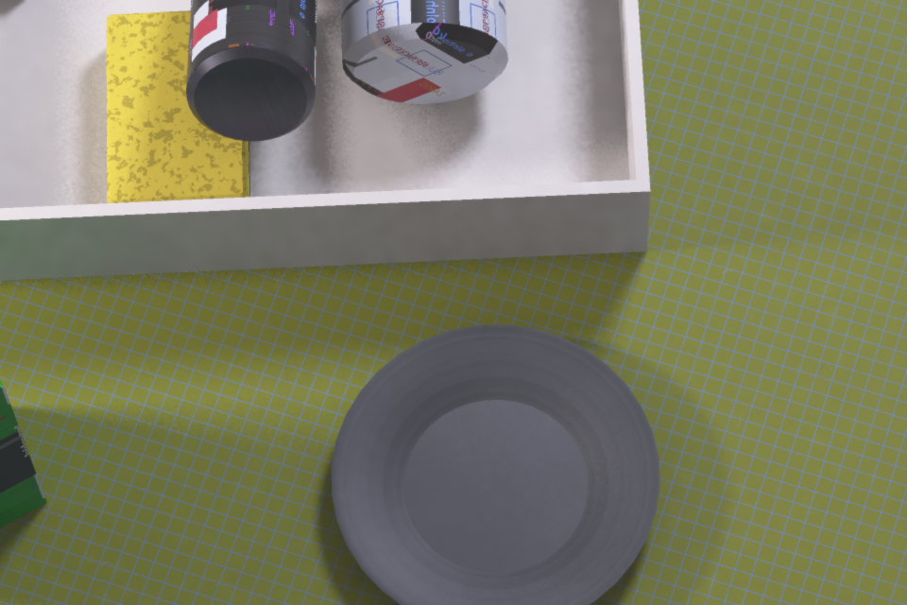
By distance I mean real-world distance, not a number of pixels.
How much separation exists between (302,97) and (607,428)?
23.2 centimetres

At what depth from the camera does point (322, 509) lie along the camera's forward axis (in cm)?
187.2

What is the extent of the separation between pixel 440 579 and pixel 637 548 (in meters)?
0.101

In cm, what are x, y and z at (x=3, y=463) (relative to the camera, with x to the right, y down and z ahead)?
(-22.4, 8.0, 180.5)

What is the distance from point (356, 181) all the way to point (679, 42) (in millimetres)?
194

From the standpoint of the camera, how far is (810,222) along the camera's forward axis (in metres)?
1.929

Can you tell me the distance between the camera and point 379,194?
6.101 feet

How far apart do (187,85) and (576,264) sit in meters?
0.232

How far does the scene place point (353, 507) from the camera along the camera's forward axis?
73.05 inches

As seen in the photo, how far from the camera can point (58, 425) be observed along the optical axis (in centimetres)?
189.4

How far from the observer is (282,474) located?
1880 mm

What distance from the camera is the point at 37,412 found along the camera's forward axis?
1.897 meters

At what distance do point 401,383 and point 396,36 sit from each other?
0.591ft

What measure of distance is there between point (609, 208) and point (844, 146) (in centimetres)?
15.2

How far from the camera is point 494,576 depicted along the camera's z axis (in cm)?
185.0

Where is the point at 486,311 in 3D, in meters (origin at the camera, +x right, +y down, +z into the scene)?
(0.017, 0.005, 1.914)

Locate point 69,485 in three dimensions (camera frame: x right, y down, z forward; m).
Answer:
(-0.199, 0.095, 1.881)

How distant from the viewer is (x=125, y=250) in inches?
74.75
